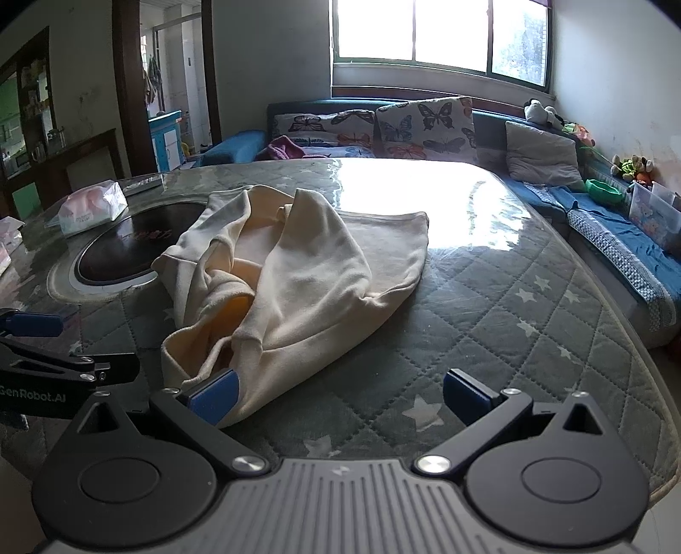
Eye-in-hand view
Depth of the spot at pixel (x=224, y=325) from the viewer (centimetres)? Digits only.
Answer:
19.1
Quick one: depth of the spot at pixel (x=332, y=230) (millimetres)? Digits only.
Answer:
315
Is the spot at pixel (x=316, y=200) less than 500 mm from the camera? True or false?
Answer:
True
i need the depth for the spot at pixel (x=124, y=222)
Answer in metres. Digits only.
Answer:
0.444
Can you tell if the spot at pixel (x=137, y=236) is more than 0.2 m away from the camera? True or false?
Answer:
True
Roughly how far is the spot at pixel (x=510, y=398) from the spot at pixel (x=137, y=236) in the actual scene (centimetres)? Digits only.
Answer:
49.3
